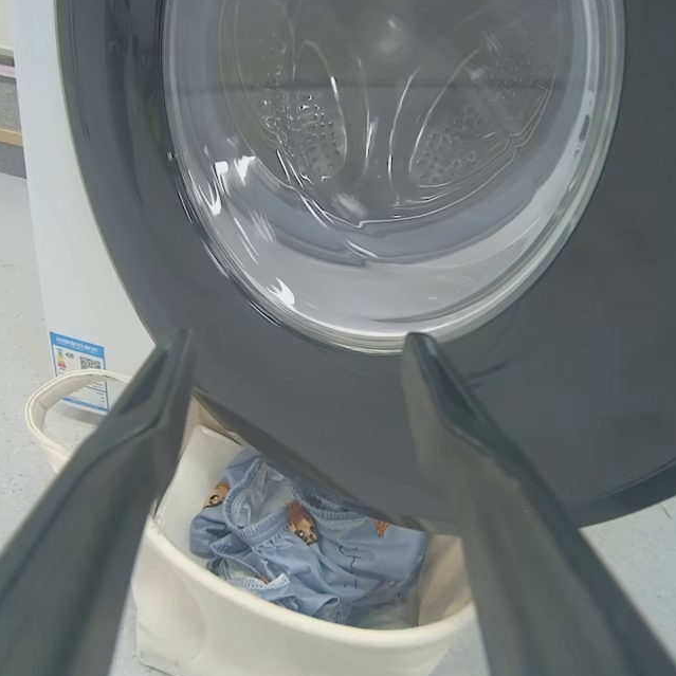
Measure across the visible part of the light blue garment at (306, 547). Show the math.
True size ≈ 17.5 cm
Endpoints: (218, 504), (408, 597)
Size in pixels = √((408 − 218)² + (597 − 504)²) = 212 px
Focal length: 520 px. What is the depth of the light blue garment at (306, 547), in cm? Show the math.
Distance = focal length × true size / size in pixels = 520 × 17.5 / 212 = 42.9 cm
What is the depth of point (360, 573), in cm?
40.7
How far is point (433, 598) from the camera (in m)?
0.42
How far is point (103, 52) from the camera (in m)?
0.37
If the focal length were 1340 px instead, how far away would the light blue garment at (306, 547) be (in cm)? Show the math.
Distance = focal length × true size / size in pixels = 1340 × 17.5 / 212 = 110.6 cm
